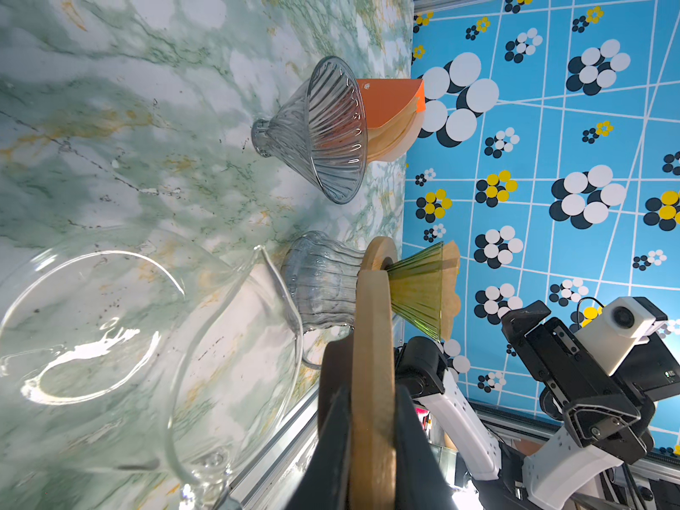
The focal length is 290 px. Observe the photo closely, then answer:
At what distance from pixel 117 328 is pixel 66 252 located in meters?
0.051

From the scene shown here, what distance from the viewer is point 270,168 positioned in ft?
0.949

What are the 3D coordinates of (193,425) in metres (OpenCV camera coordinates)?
(-0.113, 0.124, 0.247)

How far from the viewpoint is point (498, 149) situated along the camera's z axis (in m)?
0.668

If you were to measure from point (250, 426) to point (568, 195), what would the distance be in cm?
75.7

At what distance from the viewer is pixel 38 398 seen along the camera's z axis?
16.6 cm

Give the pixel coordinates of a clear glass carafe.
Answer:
(99, 344)

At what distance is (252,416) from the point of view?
30.6 cm

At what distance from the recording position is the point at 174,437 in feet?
0.767

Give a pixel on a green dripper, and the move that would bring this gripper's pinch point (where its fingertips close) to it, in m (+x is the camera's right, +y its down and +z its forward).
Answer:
[417,291], offset (0.064, -0.014, 0.165)

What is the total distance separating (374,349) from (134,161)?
0.184 m

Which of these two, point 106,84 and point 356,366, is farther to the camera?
point 106,84

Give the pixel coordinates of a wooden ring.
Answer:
(379, 250)

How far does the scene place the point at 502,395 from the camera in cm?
74.4

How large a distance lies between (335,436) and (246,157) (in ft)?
0.783

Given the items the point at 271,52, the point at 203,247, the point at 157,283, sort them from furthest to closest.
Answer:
the point at 271,52, the point at 203,247, the point at 157,283

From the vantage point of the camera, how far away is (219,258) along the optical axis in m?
0.250

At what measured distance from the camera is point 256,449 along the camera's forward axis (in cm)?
32.2

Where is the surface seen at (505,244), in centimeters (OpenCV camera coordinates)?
(43.0, -2.6, 69.1)

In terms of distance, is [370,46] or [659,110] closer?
[370,46]
